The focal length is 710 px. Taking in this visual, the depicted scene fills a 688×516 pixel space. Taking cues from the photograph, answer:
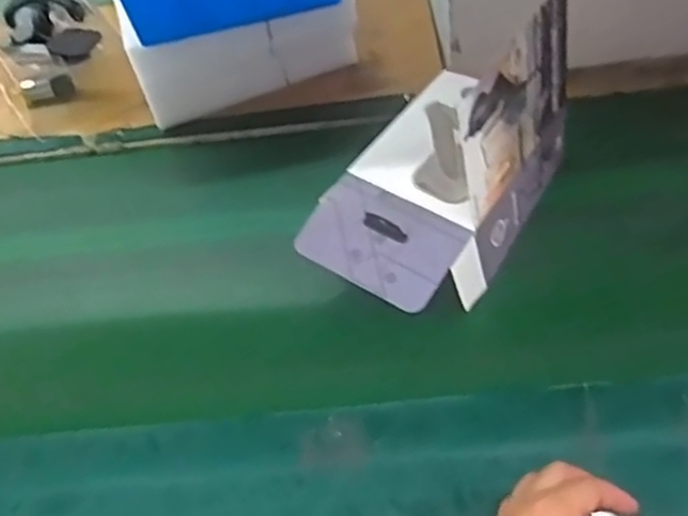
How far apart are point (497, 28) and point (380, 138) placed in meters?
0.216

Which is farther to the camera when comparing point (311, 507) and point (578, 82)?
point (578, 82)

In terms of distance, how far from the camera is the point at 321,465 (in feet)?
2.093

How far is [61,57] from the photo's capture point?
94.4 centimetres

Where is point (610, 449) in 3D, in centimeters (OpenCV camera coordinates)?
(23.3, 16.7, 61.9)

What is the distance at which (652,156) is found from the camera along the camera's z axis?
88.5 centimetres

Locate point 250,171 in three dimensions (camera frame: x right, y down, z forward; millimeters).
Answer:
(-115, -107, 877)

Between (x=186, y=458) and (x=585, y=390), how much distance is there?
37.2cm

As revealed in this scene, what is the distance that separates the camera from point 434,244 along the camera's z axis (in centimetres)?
68.4

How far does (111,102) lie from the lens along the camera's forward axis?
40.66 inches

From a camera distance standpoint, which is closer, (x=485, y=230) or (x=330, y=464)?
(x=330, y=464)

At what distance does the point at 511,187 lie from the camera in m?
0.724

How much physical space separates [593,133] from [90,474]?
721mm

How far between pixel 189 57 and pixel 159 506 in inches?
20.67

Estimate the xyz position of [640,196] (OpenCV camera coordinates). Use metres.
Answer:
(0.384, -0.080, 0.916)

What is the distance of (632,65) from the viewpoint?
3.147 ft

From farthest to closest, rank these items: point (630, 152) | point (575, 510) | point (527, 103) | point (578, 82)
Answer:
point (578, 82) → point (630, 152) → point (527, 103) → point (575, 510)

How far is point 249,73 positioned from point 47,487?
0.546 meters

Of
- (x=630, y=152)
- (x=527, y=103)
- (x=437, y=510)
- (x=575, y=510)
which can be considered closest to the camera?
(x=575, y=510)

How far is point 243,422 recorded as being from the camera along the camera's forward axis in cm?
68.0

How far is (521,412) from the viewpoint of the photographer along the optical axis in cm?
65.4

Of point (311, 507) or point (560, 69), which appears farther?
point (560, 69)

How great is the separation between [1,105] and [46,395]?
1.485ft
